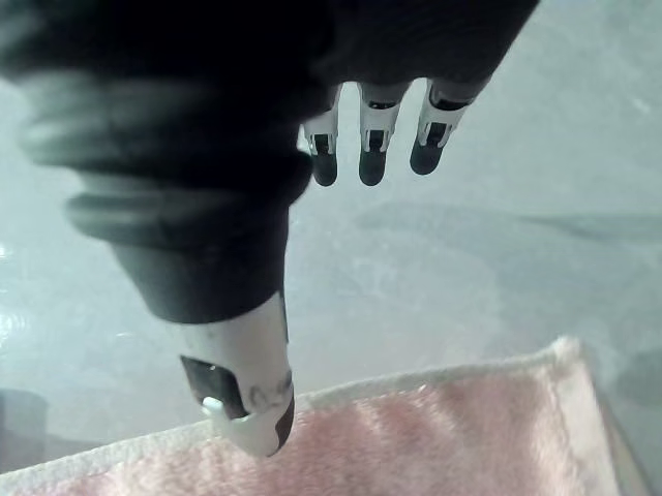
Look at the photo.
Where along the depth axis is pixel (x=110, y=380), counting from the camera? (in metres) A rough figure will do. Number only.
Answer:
0.19
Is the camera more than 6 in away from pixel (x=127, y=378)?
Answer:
yes
